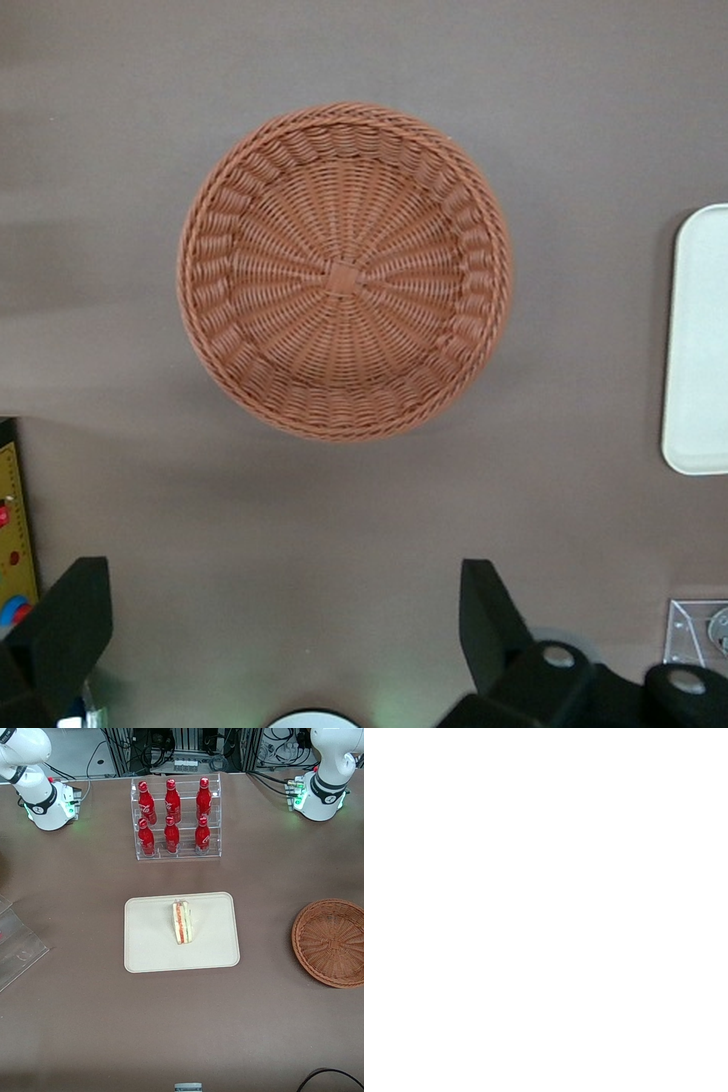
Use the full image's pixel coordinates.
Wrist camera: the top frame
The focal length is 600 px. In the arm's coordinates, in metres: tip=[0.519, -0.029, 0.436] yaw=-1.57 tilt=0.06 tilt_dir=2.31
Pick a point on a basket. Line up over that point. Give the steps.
Basket: at (346, 272)
Where the gripper would land: (338, 341)
Error right in the image ≈ 0.009 m
Error up in the image ≈ 0.066 m
Image right, in the arm's axes = (cos(yaw), sin(yaw)) = (cos(-1.57), sin(-1.57)) = (0.001, -1.000)
Image up, in the arm's axes = (-sin(yaw), cos(yaw)) = (1.000, 0.001)
Move = error right × image right + error up × image up = 0.009 × (0.001, -1.000) + 0.066 × (1.000, 0.001) = (0.066, -0.009) m
Target = tip + move = (0.519, -0.029) + (0.066, -0.009) = (0.585, -0.038) m
Length of the move = √(0.066² + (-0.009)²) = 0.067 m
Lined up before the move (within 0.02 m)? 0.067 ≥ 0.02, so no
